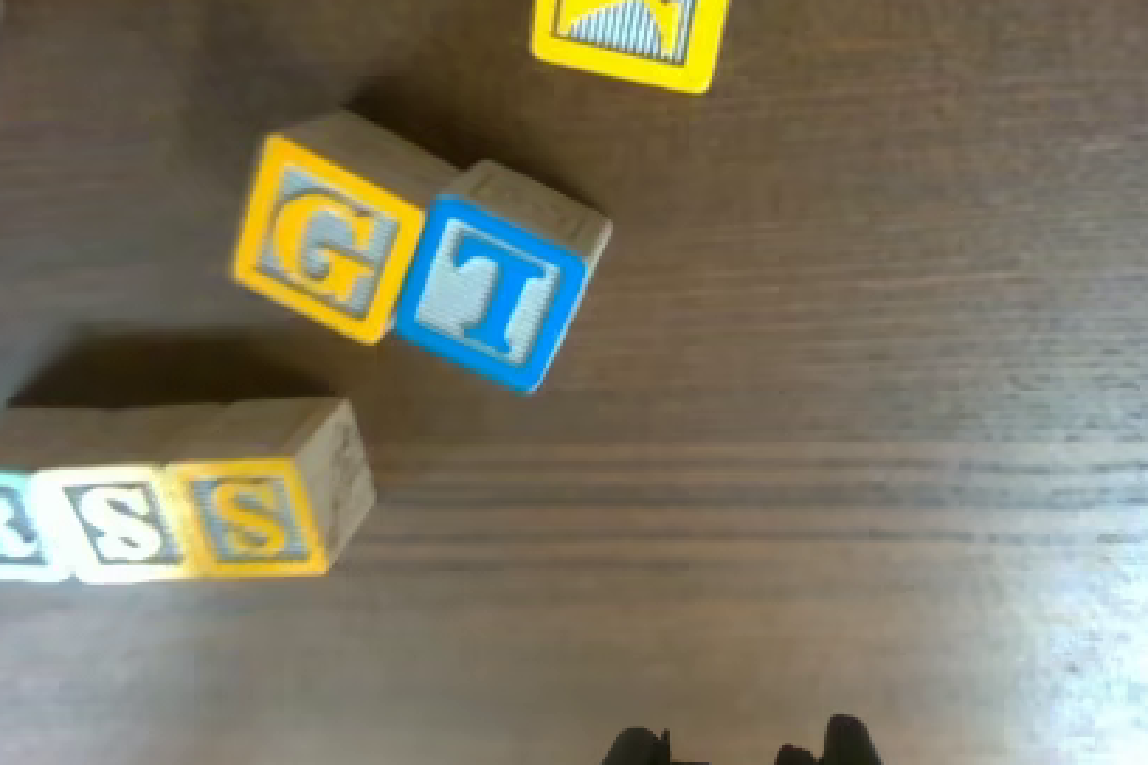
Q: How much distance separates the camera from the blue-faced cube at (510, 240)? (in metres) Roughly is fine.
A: 0.16 metres.
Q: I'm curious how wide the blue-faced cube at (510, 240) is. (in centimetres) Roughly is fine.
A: 3 centimetres.
